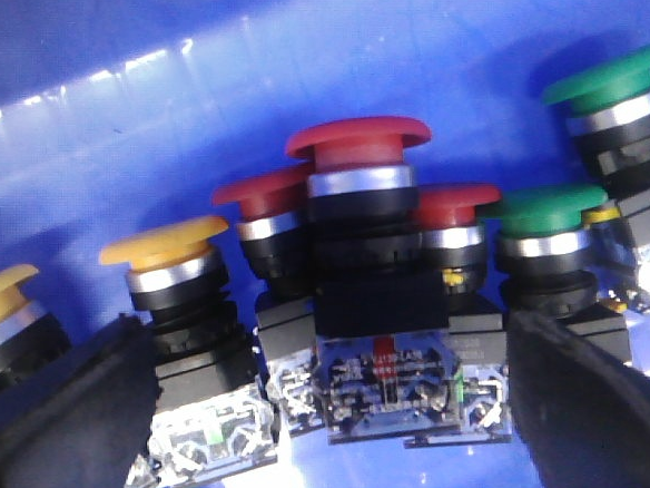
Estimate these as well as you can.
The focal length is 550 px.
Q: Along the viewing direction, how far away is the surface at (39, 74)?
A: The surface at (39, 74) is at a depth of 17.3cm.
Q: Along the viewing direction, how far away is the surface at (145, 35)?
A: The surface at (145, 35) is at a depth of 17.4cm.
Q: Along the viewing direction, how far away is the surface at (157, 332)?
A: The surface at (157, 332) is at a depth of 15.5cm.
